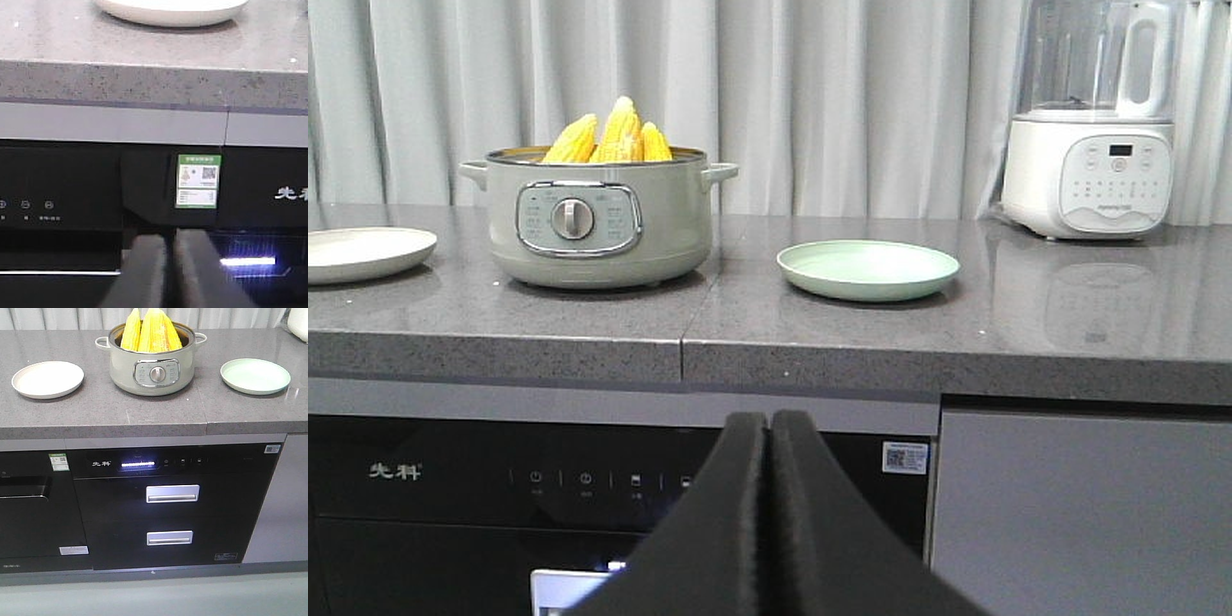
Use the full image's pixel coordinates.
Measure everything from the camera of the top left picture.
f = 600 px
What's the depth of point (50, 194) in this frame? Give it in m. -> That's 0.632 m.
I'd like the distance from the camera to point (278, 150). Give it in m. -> About 0.618 m from the camera.
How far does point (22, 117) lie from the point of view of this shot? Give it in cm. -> Depth: 58.8 cm.
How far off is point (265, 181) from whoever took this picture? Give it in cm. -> Estimated at 63.7 cm.
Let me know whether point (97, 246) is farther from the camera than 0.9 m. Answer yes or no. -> No
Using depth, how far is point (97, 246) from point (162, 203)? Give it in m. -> ~0.088 m
